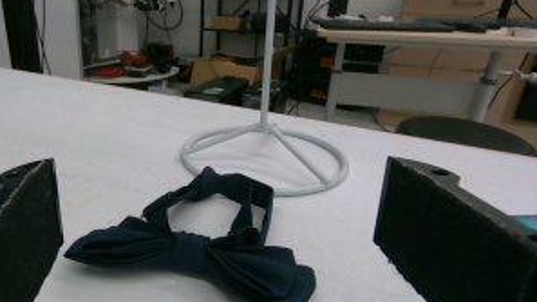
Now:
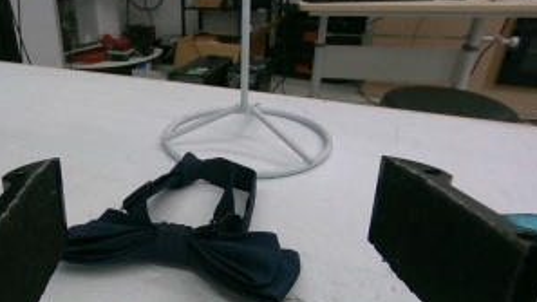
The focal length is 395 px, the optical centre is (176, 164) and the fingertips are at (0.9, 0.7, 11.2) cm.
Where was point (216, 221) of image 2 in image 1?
[234, 233]
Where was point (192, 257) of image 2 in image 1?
[210, 267]
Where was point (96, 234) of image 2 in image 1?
[116, 239]
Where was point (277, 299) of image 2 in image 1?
out of view
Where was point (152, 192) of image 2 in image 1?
[172, 202]
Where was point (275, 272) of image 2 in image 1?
[291, 285]
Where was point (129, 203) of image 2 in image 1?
[148, 212]
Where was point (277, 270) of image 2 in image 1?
[293, 284]
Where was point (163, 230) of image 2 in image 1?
[182, 239]
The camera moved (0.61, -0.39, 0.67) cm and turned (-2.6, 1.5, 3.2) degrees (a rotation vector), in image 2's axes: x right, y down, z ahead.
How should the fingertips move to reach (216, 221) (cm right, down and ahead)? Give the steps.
Match in image 1: (234, 233)
Lens distortion: small
With the camera's turn undone = (234, 233) rotated by (2.6, -1.5, -3.2) degrees = (226, 211)
Parallax in x = 226 − 216 = 10 px
Pixels from centre = 226 − 176 = 50 px
Depth = (focal length × move right − pixels from centre × move ahead) ÷ parallax = (395 × 0.61 − 50 × 0.67) ÷ 10 = (240.95 − 33.5) ÷ 10 = 207.45 ÷ 10 = 20.7 cm
Right of the camera = (x − centre x) × depth ÷ focal length = (216 − 176) × 20.7 ÷ 395 = 2.1 cm
Down from the camera = (y − centre y) × depth ÷ focal length = (221 − 164) × 20.7 ÷ 395 = 3.0 cm
Offset = (right, down, depth) − fingertips = (2.1, 3.0, 20.7) − (0.9, 0.7, 11.2) = (1.2, 2.3, 9.5) cm
Would the fingertips close on that exact spot? no
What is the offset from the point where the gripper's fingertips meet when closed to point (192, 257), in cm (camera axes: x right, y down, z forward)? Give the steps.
Match in image 1: (210, 267)
Lens distortion: small
With the camera's turn undone = (210, 267) rotated by (2.6, -1.5, -3.2) degrees = (204, 246)
Parallax in x = 204 − 192 = 12 px
Pixels from centre = 204 − 176 = 28 px
Depth = (focal length × move right − pixels from centre × move ahead) ÷ parallax = (395 × 0.61 − 28 × 0.67) ÷ 12 = (240.95 − 18.76) ÷ 12 = 222.19 ÷ 12 = 18.5 cm
Right of the camera = (x − centre x) × depth ÷ focal length = (192 − 176) × 18.5 ÷ 395 = 0.7 cm
Down from the camera = (y − centre y) × depth ÷ focal length = (257 − 164) × 18.5 ÷ 395 = 4.4 cm
Offset = (right, down, depth) − fingertips = (0.7, 4.4, 18.5) − (0.9, 0.7, 11.2) = (-0.2, 3.7, 7.3) cm
Would the fingertips close on that exact spot? no
